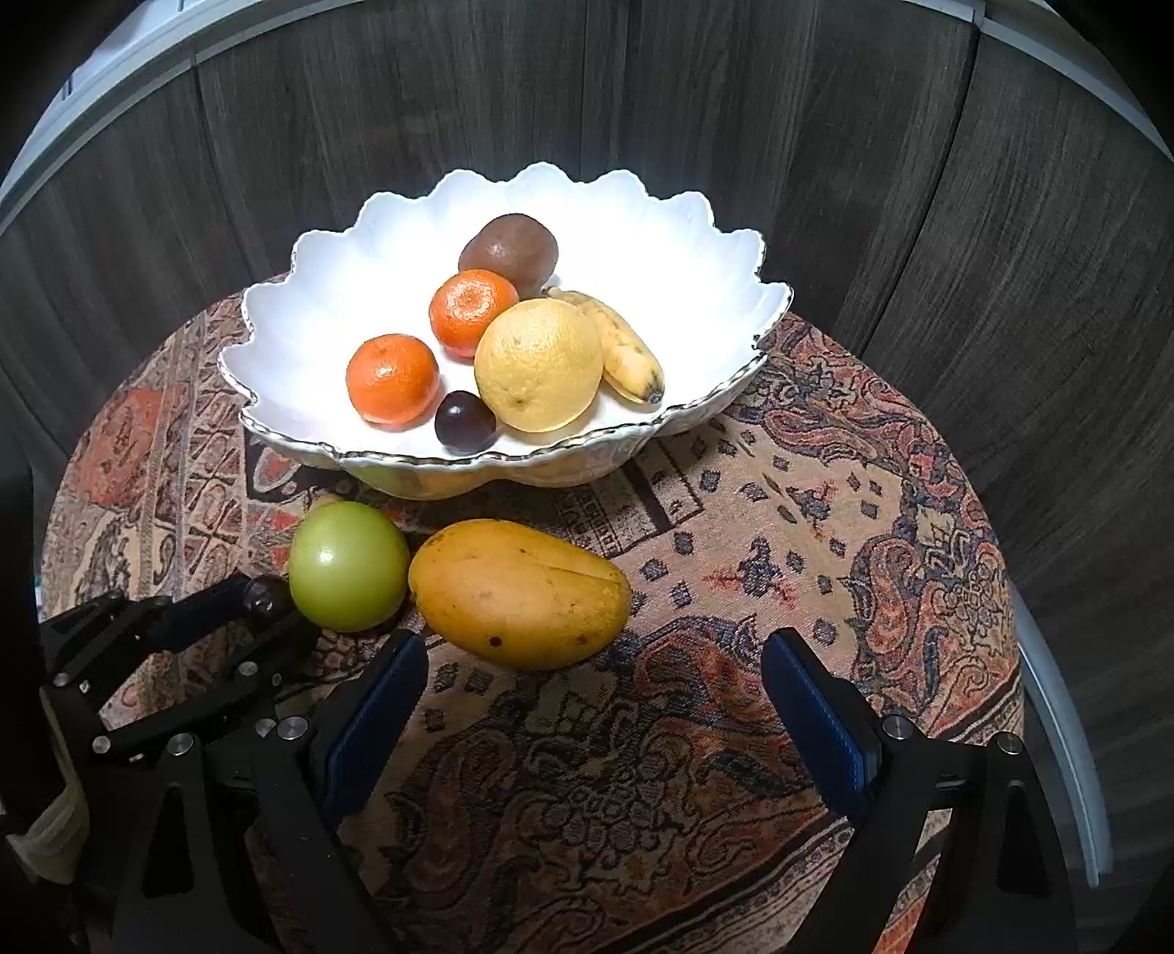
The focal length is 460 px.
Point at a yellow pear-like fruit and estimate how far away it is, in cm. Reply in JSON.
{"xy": [540, 356], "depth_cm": 16.1}
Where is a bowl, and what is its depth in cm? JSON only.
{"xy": [682, 279], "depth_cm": 24.0}
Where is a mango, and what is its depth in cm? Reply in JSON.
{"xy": [511, 594], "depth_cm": 13.5}
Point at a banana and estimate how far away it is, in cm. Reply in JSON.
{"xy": [633, 369], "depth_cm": 19.0}
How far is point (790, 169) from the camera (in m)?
0.253
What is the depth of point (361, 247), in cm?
23.9
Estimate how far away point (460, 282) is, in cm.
20.5
